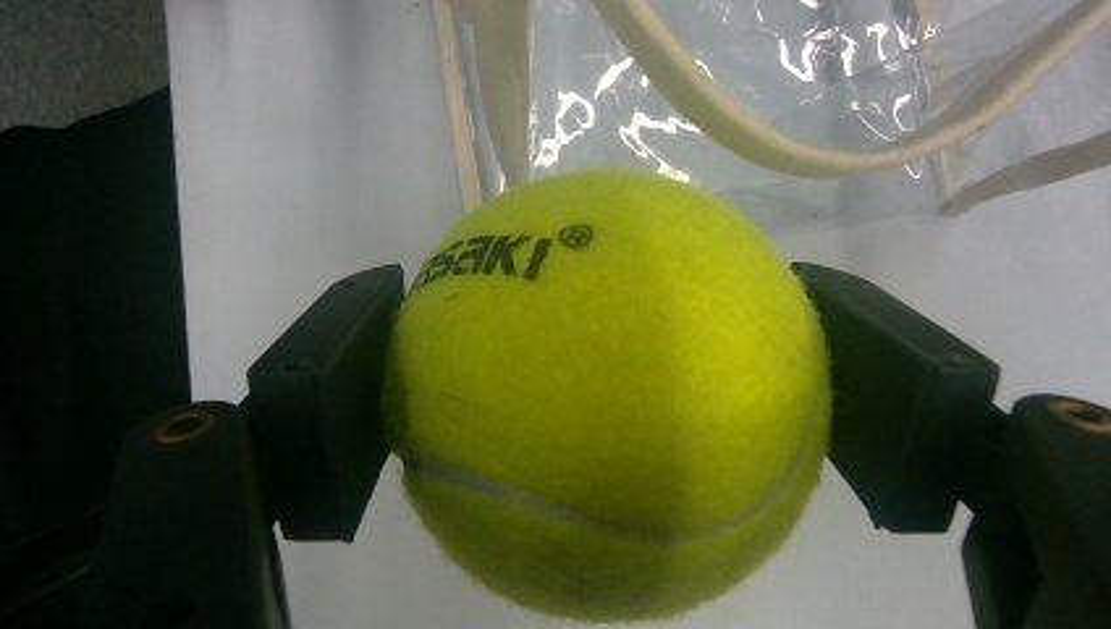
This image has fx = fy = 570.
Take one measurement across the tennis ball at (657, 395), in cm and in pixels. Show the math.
True size ≈ 6.3 cm
Edge pixels: (386, 395), (829, 395)
Size in the image = 829 − 386 = 443 px
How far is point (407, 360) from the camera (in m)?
0.08
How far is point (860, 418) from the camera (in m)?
0.08
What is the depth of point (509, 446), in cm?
6.8
